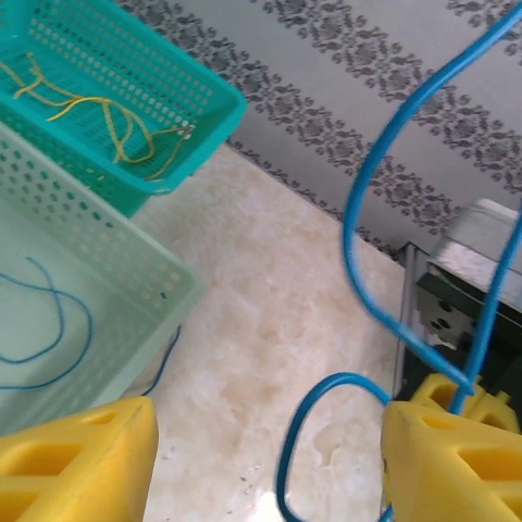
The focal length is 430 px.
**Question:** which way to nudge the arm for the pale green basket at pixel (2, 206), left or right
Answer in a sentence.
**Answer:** In the photo, the pale green basket at pixel (2, 206) is found to the left of the gripper.

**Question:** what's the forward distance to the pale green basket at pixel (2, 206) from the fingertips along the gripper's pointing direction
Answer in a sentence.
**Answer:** Along the gripper's pointing direction, the pale green basket at pixel (2, 206) lies ahead of the fingertips by 12.7 inches.

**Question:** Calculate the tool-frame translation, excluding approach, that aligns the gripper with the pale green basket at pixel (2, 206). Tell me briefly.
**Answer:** Shift 10.2 inches left and 2.3 inches down.

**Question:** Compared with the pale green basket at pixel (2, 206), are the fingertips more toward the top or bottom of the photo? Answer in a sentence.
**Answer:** The fingertips are closer to the bottom edge than the pale green basket at pixel (2, 206).

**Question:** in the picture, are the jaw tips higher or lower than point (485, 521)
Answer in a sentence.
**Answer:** In the picture, the jaw tips appear higher than point (485, 521).

